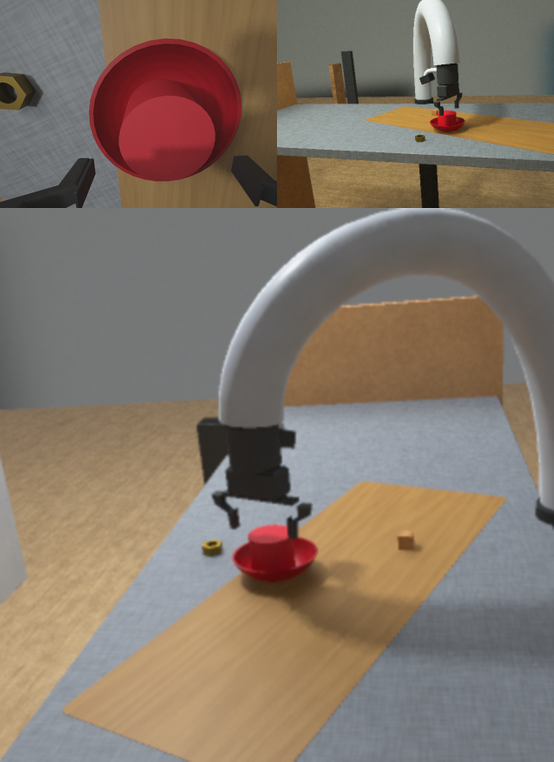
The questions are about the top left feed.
Q: camera to the spot at column 191, row 144 distance pls
Reply in plain English.
A: Roughly 0.105 m from the viewpoint.
Q: Need depth of the spot at column 207, row 100 from the camera. Reply in plain English.
A: 0.146 m from the camera.
Q: Which lies at a shorter distance from the camera: the nut at column 3, row 94 or the cylinder at column 165, row 132? Reply in plain English.
A: Closer: the cylinder
